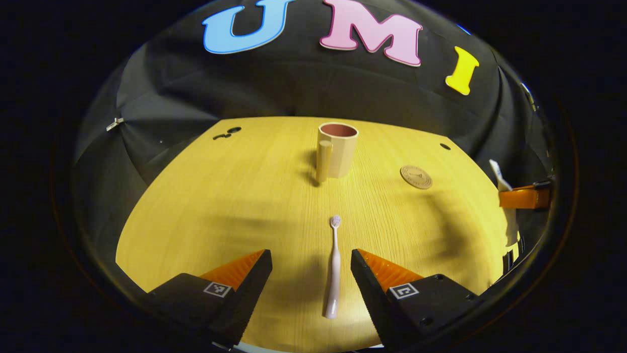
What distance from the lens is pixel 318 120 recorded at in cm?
56.7

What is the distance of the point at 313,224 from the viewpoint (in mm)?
234

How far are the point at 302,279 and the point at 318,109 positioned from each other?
0.586 m

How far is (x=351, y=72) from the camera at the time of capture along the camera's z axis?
0.422 m

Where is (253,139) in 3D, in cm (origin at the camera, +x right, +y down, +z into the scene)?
(-17.7, -12.5, 44.1)

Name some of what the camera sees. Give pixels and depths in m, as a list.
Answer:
- pale pink toothbrush (334, 271): 0.169 m
- round coaster (416, 176): 0.341 m
- beige cup (338, 150): 0.277 m

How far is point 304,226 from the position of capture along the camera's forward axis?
0.230 metres

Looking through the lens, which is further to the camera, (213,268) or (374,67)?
(374,67)

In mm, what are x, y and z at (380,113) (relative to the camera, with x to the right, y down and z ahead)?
(255, -275, 533)

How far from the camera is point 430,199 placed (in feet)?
0.925

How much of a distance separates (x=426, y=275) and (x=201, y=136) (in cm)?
73.6

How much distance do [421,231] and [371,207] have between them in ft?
0.353

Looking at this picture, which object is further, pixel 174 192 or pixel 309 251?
pixel 174 192

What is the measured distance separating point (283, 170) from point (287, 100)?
0.361 metres

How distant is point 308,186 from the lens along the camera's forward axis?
29.9cm

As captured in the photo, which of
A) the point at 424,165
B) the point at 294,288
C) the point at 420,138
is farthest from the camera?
the point at 420,138

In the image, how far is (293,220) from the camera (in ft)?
0.782

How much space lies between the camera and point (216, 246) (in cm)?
18.5
